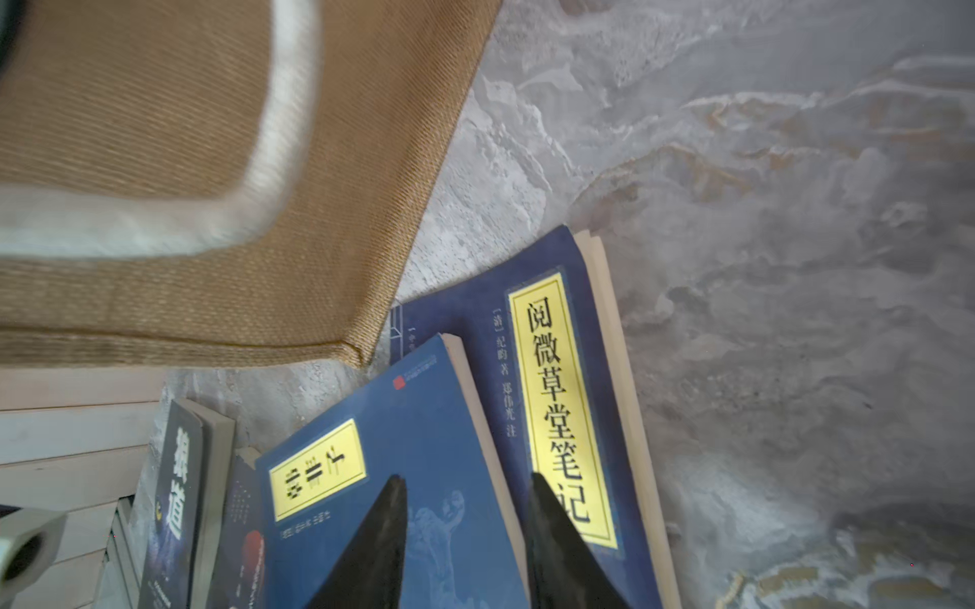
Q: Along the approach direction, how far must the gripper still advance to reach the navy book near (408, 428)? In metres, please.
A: Estimated 0.062m.
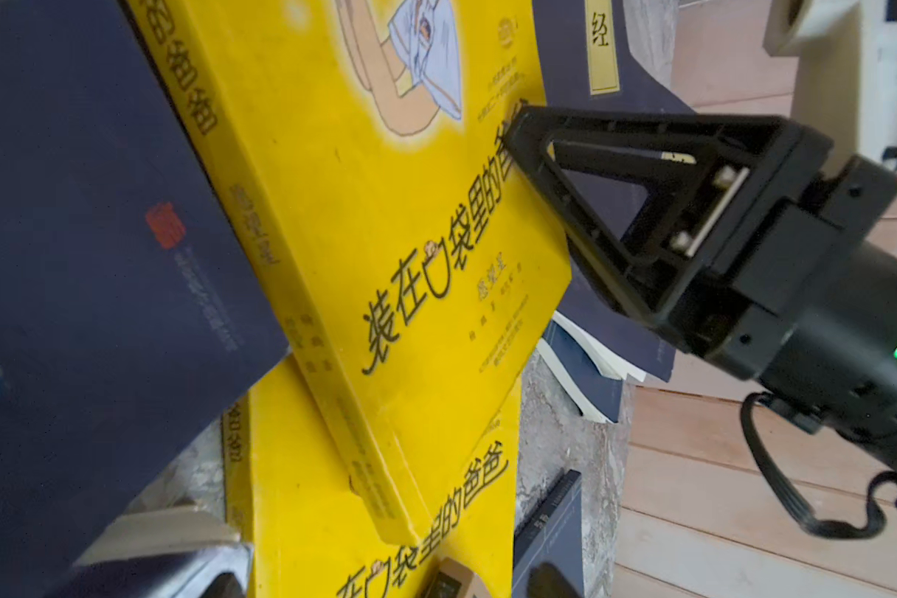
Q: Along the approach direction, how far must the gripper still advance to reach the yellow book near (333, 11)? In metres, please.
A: Estimated 0.061m.
